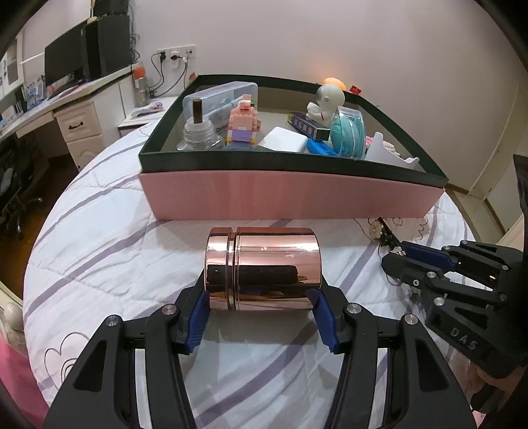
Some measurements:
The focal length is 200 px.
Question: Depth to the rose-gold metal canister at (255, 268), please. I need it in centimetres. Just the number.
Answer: 9.0

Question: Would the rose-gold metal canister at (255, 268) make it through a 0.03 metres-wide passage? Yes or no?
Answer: no

